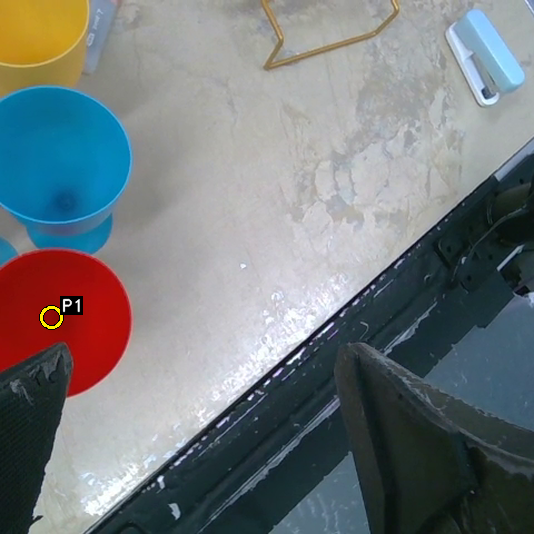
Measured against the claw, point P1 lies left.
